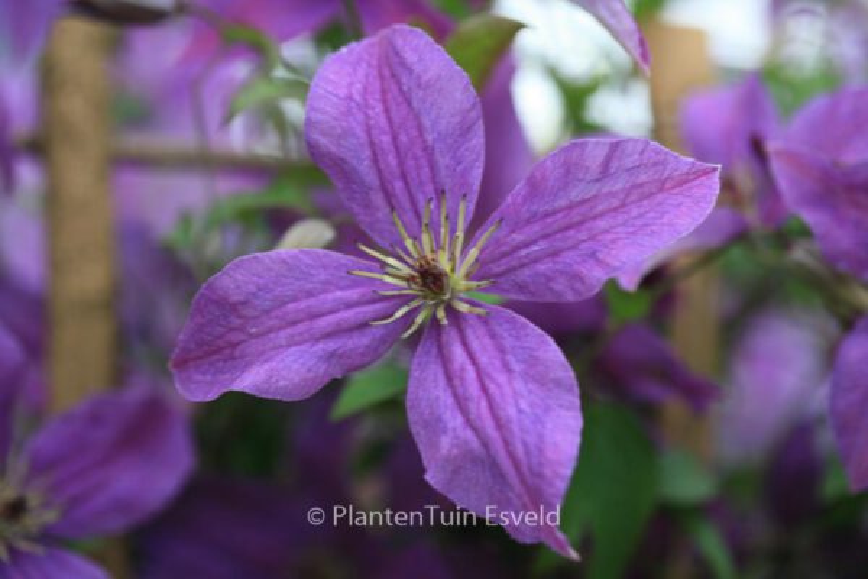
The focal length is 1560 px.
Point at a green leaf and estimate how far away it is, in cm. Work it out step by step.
Pixel: (265, 93)
Edge pixels: (229, 106), (305, 81)
Span in pixels = sqrt((305 - 229)^2 + (106 - 81)^2) = 80 px
Physical span: about 1.8 cm
Distance from the camera = focal length * physical span / span in pixels = 1560 * 1.8 / 80 = 35.1 cm
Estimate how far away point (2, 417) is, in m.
0.390
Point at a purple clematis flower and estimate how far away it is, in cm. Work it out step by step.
Pixel: (437, 274)
Edge pixels: (181, 391), (711, 165)
Span in pixels = sqrt((711 - 181)^2 + (391 - 165)^2) = 576 px
Physical span: about 11.1 cm
Distance from the camera = focal length * physical span / span in pixels = 1560 * 11.1 / 576 = 30.1 cm
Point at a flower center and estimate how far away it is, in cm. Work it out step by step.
Pixel: (430, 268)
Edge pixels: (378, 323), (498, 222)
Span in pixels = sqrt((498 - 378)^2 + (323 - 222)^2) = 157 px
Physical span: about 3.1 cm
Distance from the camera = focal length * physical span / span in pixels = 1560 * 3.1 / 157 = 30.8 cm
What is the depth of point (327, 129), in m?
0.304
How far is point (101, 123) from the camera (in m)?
0.491
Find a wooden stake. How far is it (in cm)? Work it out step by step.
Pixel: (81, 223)
Edge pixels: (73, 19), (112, 575)
Span in pixels = sqrt((112 - 73)^2 + (575 - 19)^2) = 557 px
Physical span: about 17.2 cm
Distance from the camera = focal length * physical span / span in pixels = 1560 * 17.2 / 557 = 48.2 cm
